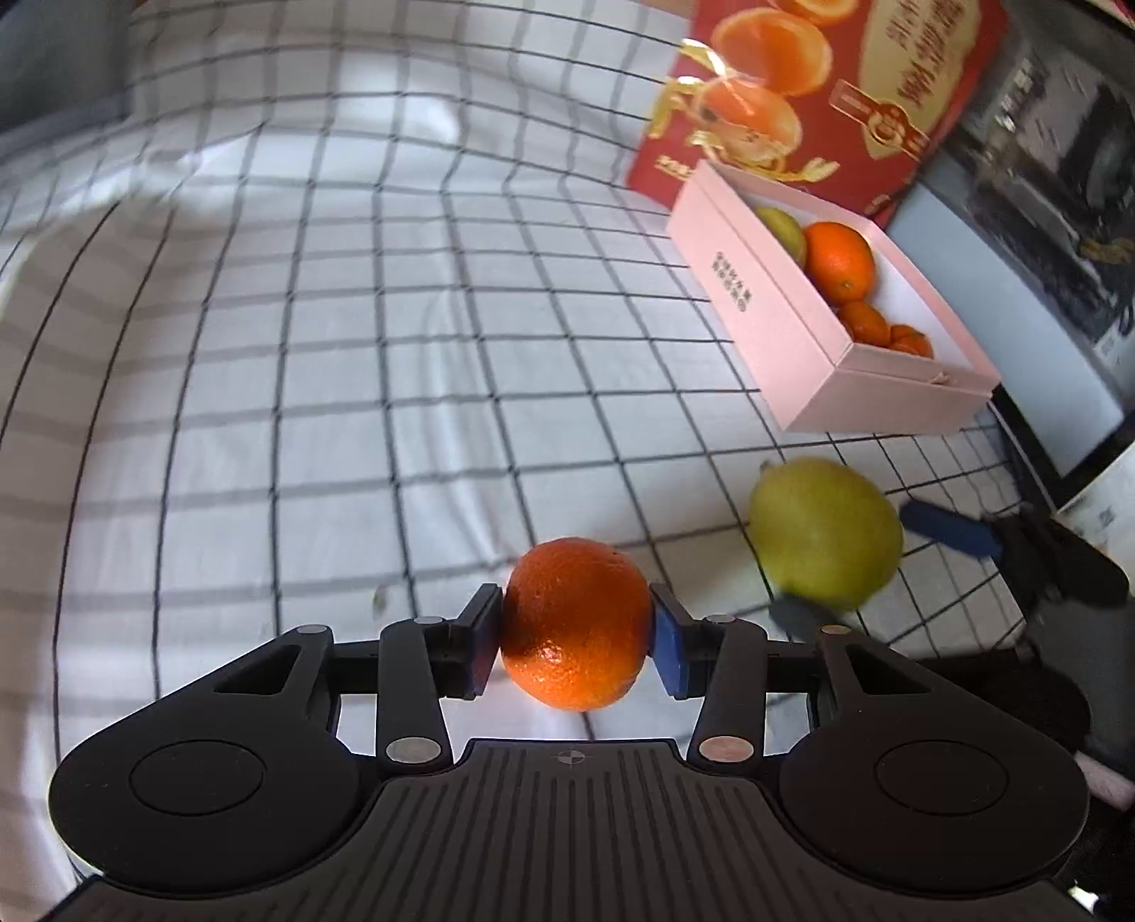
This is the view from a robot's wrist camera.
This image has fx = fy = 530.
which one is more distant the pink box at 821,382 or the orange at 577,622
The pink box
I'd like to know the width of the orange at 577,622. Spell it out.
Thirty-seven millimetres
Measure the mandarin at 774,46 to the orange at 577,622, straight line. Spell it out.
Four hundred four millimetres
